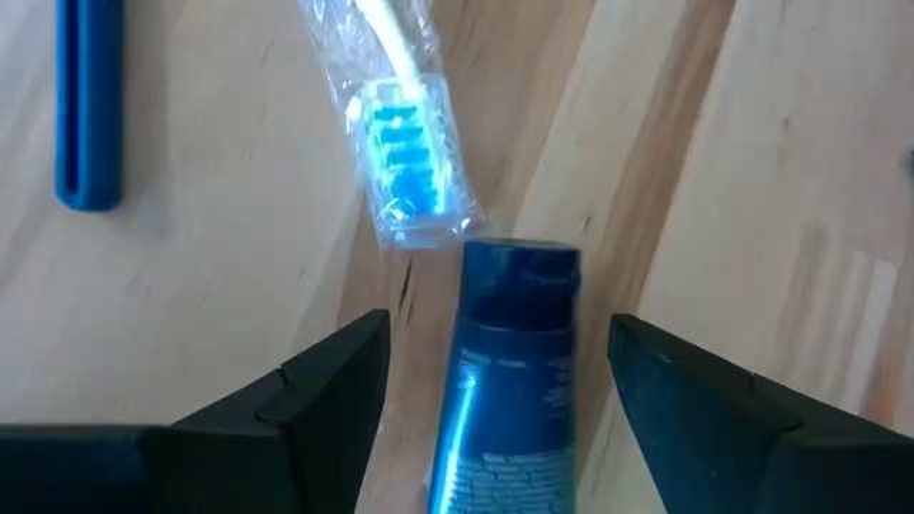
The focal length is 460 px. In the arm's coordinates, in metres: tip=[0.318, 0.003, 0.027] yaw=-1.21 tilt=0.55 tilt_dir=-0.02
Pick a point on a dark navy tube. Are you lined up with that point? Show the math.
Dark navy tube: at (503, 471)
Spot straight below the gripper: (502, 341)
Gap right in the picture ≈ -0.001 m
Gap up in the picture ≈ -0.028 m
Picture right, in the arm's axes = (cos(yaw), sin(yaw)) = (cos(-1.21), sin(-1.21)) = (0.353, -0.936)
Picture up, in the arm's axes = (-sin(yaw), cos(yaw)) = (0.936, 0.353)
Move = gap right × picture right + gap up × picture up = -0.001 × (0.353, -0.936) + (-0.028) × (0.936, 0.353) = (-0.027, -0.009) m
New position = tip + move = (0.318, 0.003) + (-0.027, -0.009) = (0.291, -0.006) m
Length of the move = √((-0.027)² + (-0.009)²) = 0.028 m
Lined up (within 0.02 m)? 0.028 ≥ 0.02, so no
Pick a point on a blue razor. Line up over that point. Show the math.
Blue razor: at (100, 84)
Spot straight below the gripper: (502, 341)
Gap right in the picture ≈ -0.094 m
Gap up in the picture ≈ 0.060 m
Picture right, in the arm's axes = (cos(yaw), sin(yaw)) = (cos(-1.21), sin(-1.21)) = (0.353, -0.936)
Picture up, in the arm's axes = (-sin(yaw), cos(yaw)) = (0.936, 0.353)
Move = gap right × picture right + gap up × picture up = -0.094 × (0.353, -0.936) + 0.060 × (0.936, 0.353) = (0.023, 0.109) m
New position = tip + move = (0.318, 0.003) + (0.023, 0.109) = (0.341, 0.112) m
Length of the move = √(0.023² + 0.109²) = 0.111 m
Lined up before moving (within 0.02 m)? 0.111 ≥ 0.02, so no
